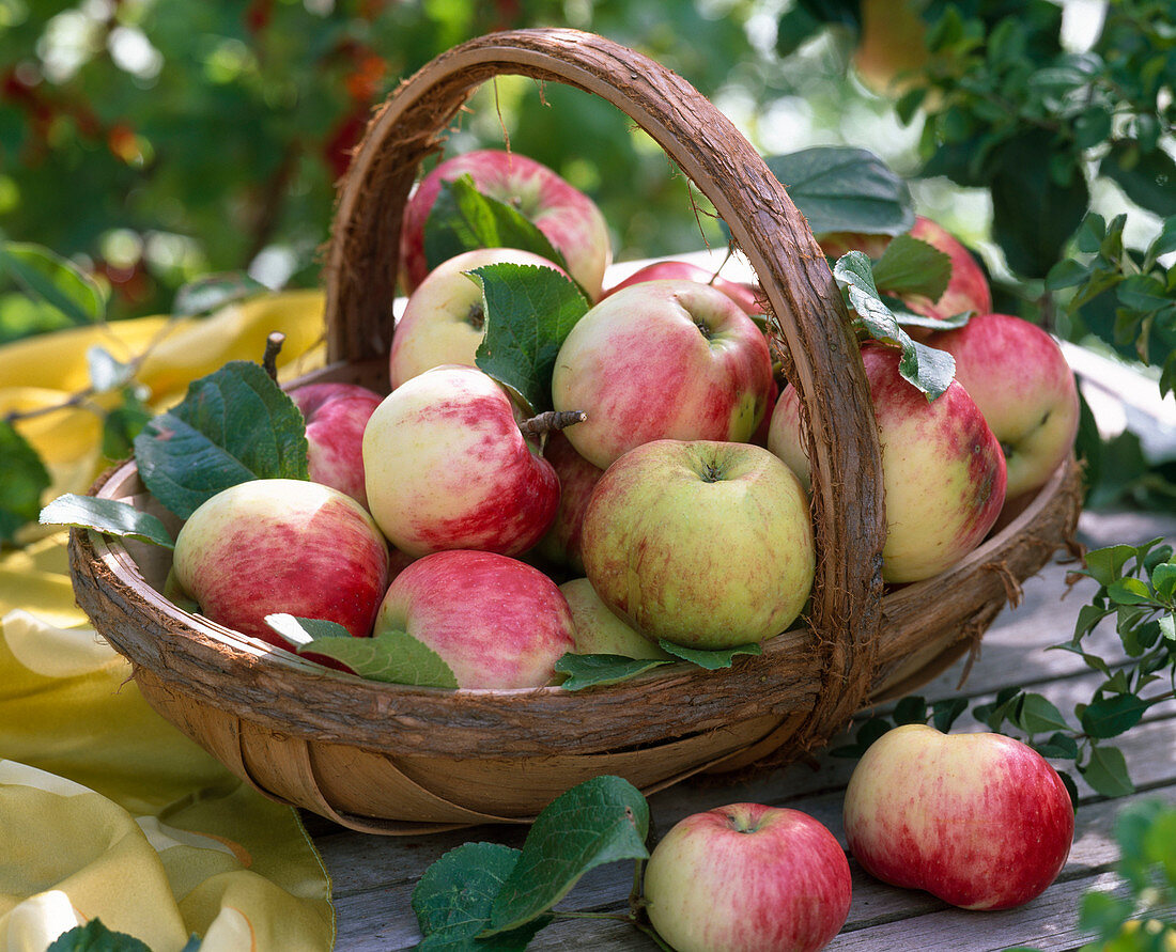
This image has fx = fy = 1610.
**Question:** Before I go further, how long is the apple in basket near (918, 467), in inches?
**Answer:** 3.2in

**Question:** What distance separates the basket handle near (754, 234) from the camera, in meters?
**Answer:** 0.507m

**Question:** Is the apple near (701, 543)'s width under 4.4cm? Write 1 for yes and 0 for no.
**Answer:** 0

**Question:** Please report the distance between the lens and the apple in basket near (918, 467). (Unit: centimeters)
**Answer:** 52.9cm

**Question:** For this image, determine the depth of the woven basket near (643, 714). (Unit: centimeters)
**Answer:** 50.0cm

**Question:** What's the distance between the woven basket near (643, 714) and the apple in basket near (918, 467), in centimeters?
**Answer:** 12.3cm

